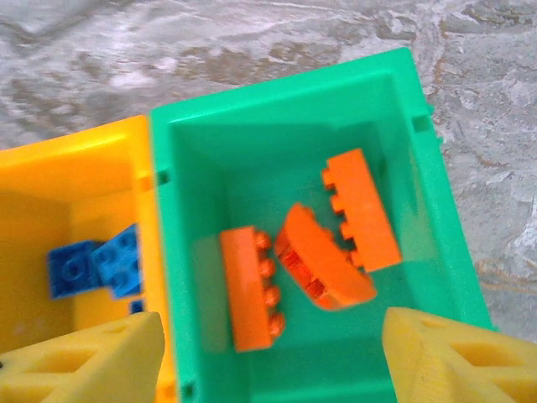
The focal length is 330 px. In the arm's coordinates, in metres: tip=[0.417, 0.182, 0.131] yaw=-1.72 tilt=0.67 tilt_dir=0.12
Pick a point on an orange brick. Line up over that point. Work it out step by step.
Orange brick: pixel (258, 325)
Where the gripper would land: (306, 298)
Error right in the image ≈ -0.024 m
Error up in the image ≈ -0.013 m
Image right, in the arm's axes = (cos(yaw), sin(yaw)) = (cos(-1.72), sin(-1.72)) = (-0.149, -0.989)
Image up, in the arm's axes = (-sin(yaw), cos(yaw)) = (0.989, -0.149)
Move = error right · image right + error up · image up = -0.024 · (-0.149, -0.989) + (-0.013) · (0.989, -0.149) = (-0.009, 0.026) m
New position = tip + move = (0.417, 0.182) + (-0.009, 0.026) = (0.408, 0.208) m
Distance to move = √((-0.009)² + 0.026²) = 0.028 m
Lined up before the move (within 0.02 m)? 0.028 ≥ 0.02, so no
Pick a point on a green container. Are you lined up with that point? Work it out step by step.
Green container: pixel (241, 154)
Where the gripper would land: (306, 298)
Error right in the image ≈ -0.035 m
Error up in the image ≈ 0.083 m
Image right, in the arm's axes = (cos(yaw), sin(yaw)) = (cos(-1.72), sin(-1.72)) = (-0.149, -0.989)
Image up, in the arm's axes = (-sin(yaw), cos(yaw)) = (0.989, -0.149)
Move = error right · image right + error up · image up = -0.035 · (-0.149, -0.989) + 0.083 · (0.989, -0.149) = (0.087, 0.022) m
New position = tip + move = (0.417, 0.182) + (0.087, 0.022) = (0.504, 0.204) m
Distance to move = √(0.087² + 0.022²) = 0.090 m
Lined up (within 0.02 m)? 0.090 ≥ 0.02, so no
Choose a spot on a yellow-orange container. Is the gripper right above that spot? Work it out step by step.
Yellow-orange container: pixel (79, 186)
Where the gripper would land: (306, 298)
Error right in the image ≈ -0.141 m
Error up in the image ≈ 0.069 m
Image right, in the arm's axes = (cos(yaw), sin(yaw)) = (cos(-1.72), sin(-1.72)) = (-0.149, -0.989)
Image up, in the arm's axes = (-sin(yaw), cos(yaw)) = (0.989, -0.149)
Move = error right · image right + error up · image up = -0.141 · (-0.149, -0.989) + 0.069 · (0.989, -0.149) = (0.089, 0.129) m
New position = tip + move = (0.417, 0.182) + (0.089, 0.129) = (0.506, 0.311) m
Distance to move = √(0.089² + 0.129²) = 0.157 m
Lined up (within 0.02 m)? 0.157 ≥ 0.02, so no
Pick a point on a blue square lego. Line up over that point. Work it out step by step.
Blue square lego: pixel (73, 274)
Where the gripper would land: (306, 298)
Error right in the image ≈ -0.149 m
Error up in the image ≈ 0.014 m
Image right, in the arm's axes = (cos(yaw), sin(yaw)) = (cos(-1.72), sin(-1.72)) = (-0.149, -0.989)
Image up, in the arm's axes = (-sin(yaw), cos(yaw)) = (0.989, -0.149)
Move = error right · image right + error up · image up = -0.149 · (-0.149, -0.989) + 0.014 · (0.989, -0.149) = (0.036, 0.145) m
New position = tip + move = (0.417, 0.182) + (0.036, 0.145) = (0.453, 0.327) m
Distance to move = √(0.036² + 0.145²) = 0.149 m
Lined up before the move (within 0.02 m)? 0.149 ≥ 0.02, so no
